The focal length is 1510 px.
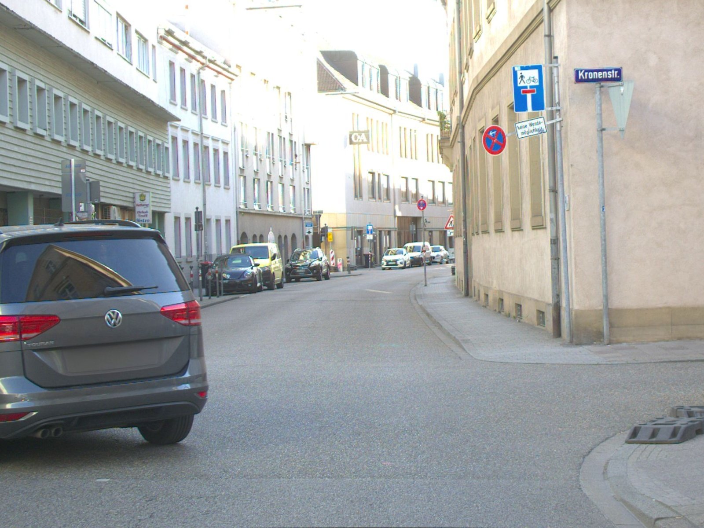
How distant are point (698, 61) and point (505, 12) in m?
9.24

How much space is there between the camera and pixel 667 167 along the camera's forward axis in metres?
20.3

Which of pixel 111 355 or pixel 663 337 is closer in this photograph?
pixel 111 355

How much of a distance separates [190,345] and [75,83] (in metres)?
28.4

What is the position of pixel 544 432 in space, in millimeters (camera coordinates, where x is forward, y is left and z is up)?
(11532, -1474, -1284)

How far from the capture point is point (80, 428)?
9.58 metres

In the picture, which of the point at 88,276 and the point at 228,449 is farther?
the point at 228,449

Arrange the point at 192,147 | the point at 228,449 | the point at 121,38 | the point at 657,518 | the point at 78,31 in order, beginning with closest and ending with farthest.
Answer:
the point at 657,518 < the point at 228,449 < the point at 78,31 < the point at 121,38 < the point at 192,147

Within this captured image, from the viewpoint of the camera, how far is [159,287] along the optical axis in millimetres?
9930

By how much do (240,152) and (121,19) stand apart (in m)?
24.8

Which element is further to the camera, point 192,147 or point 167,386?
point 192,147

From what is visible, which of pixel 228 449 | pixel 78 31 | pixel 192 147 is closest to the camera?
pixel 228 449

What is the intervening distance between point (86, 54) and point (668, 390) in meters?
25.0

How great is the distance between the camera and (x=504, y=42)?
99.1ft

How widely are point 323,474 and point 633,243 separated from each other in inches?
453

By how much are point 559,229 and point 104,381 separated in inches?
567

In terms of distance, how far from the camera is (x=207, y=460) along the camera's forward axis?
10.3 meters

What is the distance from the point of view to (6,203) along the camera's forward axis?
32.8 metres

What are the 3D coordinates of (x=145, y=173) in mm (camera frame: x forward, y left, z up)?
(47806, 6543, 2860)

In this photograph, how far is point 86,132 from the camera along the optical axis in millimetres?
38588

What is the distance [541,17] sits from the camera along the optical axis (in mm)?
23568

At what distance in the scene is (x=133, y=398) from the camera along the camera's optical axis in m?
9.70

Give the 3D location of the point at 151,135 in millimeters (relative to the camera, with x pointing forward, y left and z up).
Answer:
(49103, 6516, 4142)
